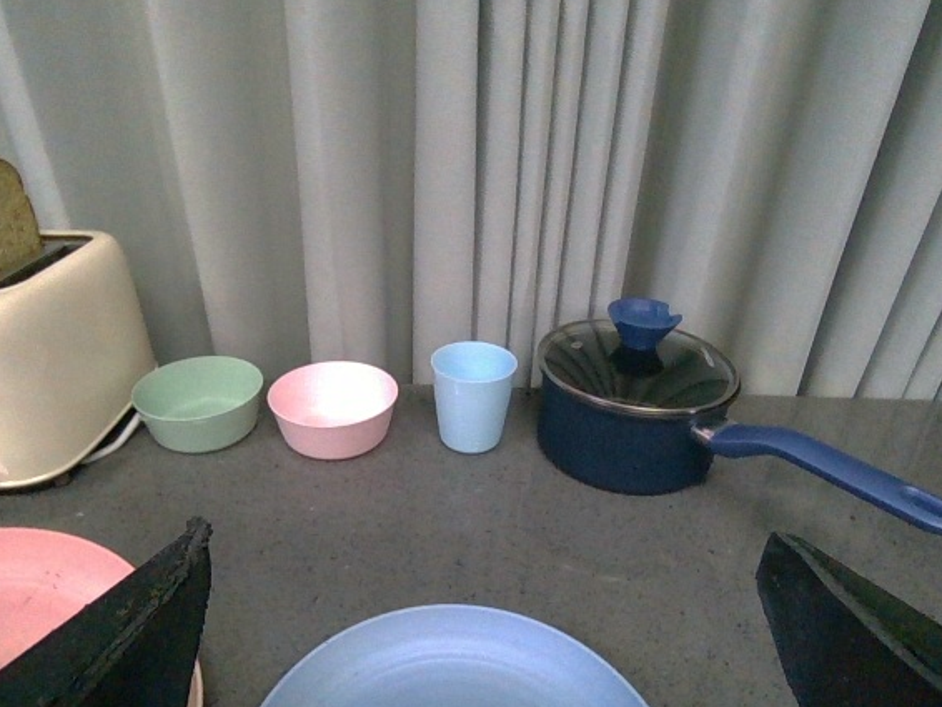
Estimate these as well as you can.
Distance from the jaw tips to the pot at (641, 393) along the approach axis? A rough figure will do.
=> About 38 centimetres.
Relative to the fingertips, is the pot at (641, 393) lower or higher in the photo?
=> Higher.
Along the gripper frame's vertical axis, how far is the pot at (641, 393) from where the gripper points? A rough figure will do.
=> Down: 18 centimetres.
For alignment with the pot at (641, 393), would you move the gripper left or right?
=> Right.
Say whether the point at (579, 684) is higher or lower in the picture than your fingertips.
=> Lower.
